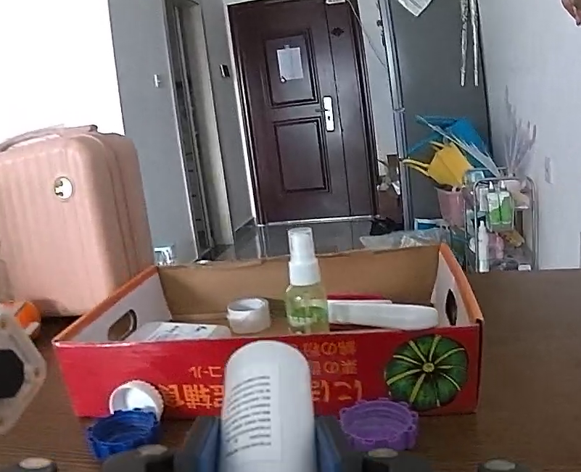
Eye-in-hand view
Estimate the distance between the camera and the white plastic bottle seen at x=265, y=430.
~0.12 metres

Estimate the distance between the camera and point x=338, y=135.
~4.93 metres

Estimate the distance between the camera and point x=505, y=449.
~0.32 metres

